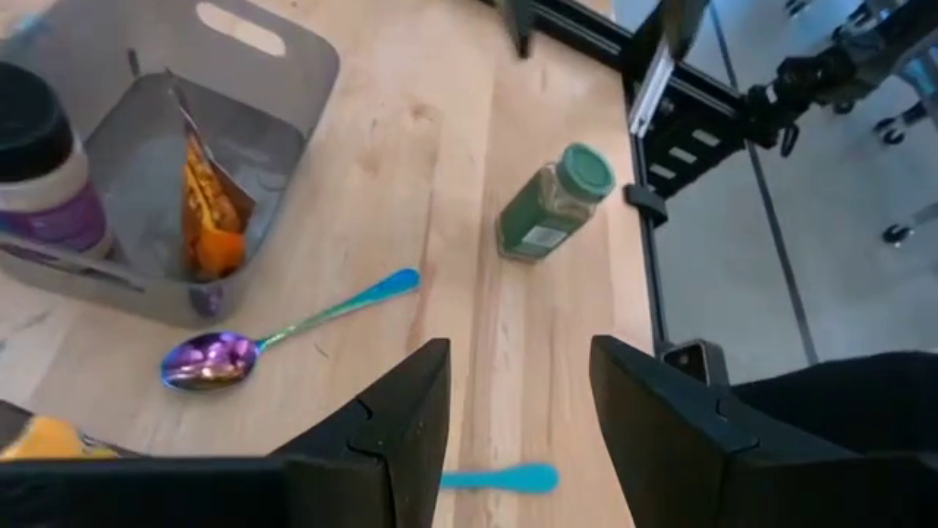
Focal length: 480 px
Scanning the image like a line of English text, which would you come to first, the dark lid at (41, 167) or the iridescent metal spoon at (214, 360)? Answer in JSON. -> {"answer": "the dark lid"}
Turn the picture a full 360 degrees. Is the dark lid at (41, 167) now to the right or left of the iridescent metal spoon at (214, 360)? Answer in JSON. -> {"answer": "left"}
